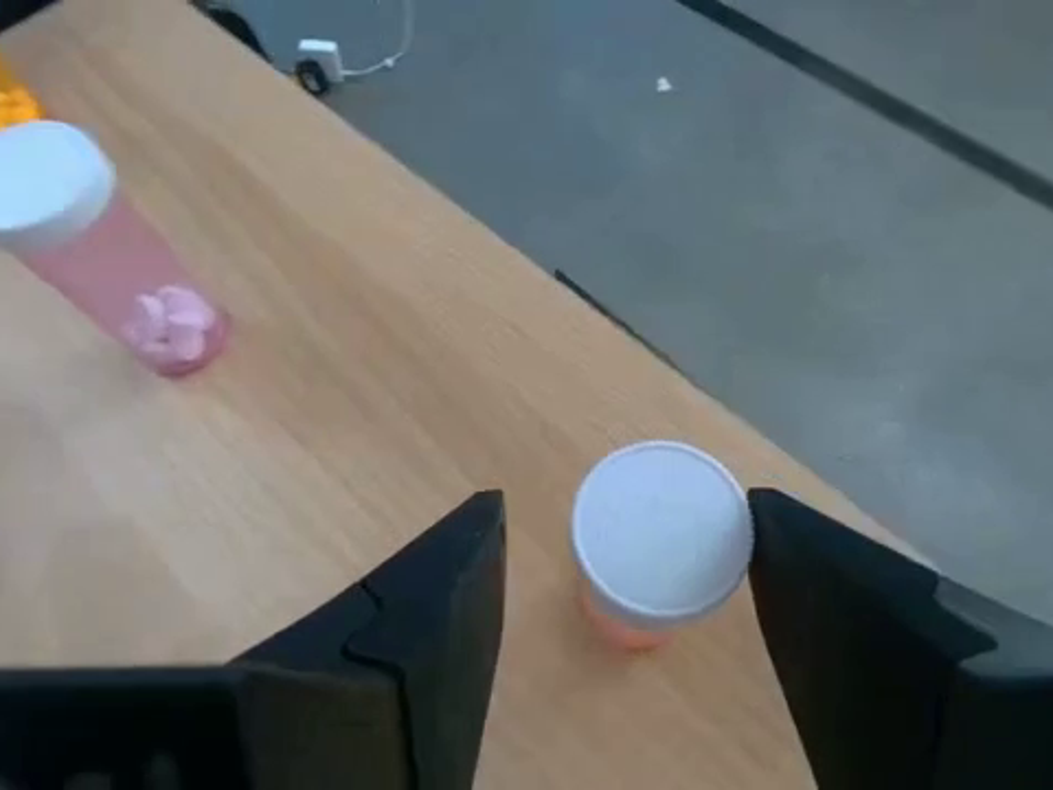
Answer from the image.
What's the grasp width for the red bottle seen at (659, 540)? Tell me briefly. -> 2.5 cm or so.
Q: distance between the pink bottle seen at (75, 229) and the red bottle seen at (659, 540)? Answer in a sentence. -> It's about 11.9 cm.
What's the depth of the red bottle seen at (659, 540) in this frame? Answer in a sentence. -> The depth is 9.9 cm.
